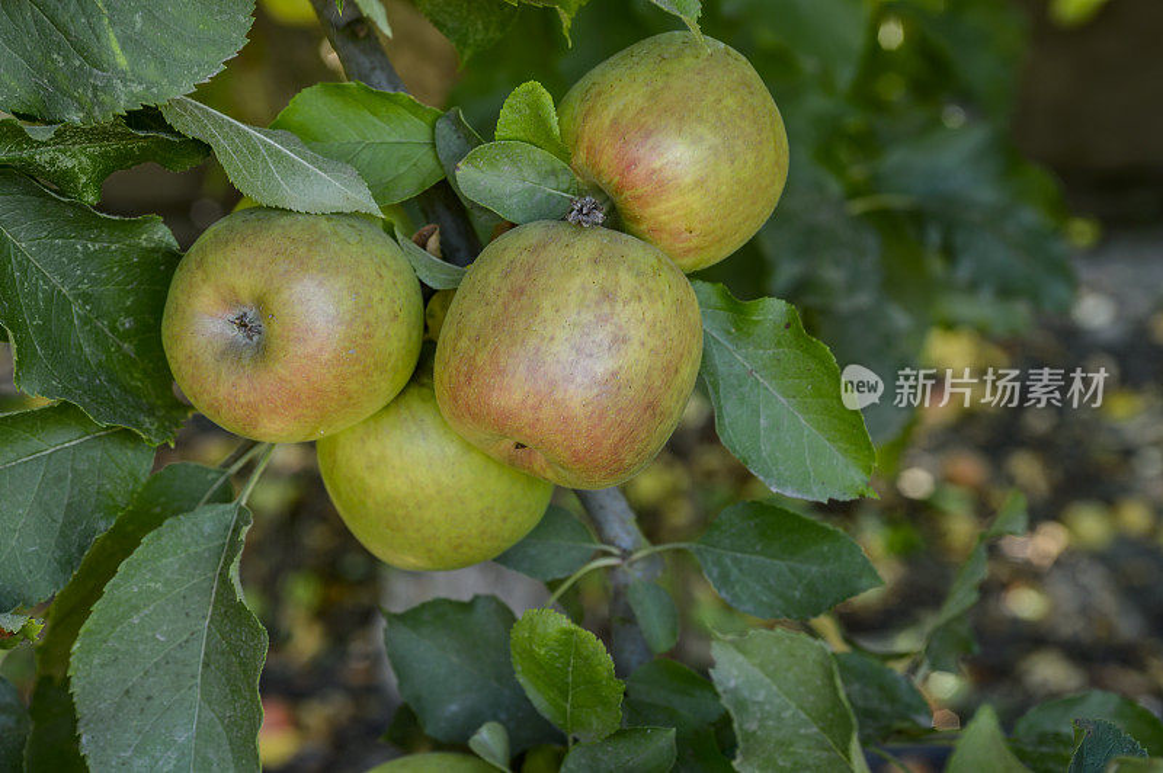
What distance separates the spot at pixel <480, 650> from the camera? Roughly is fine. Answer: 50 centimetres.
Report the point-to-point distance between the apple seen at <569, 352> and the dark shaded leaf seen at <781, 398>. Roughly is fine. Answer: 8 centimetres.
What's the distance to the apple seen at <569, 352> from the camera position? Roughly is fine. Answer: 40 centimetres.
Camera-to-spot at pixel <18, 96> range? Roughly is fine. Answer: 39 centimetres.
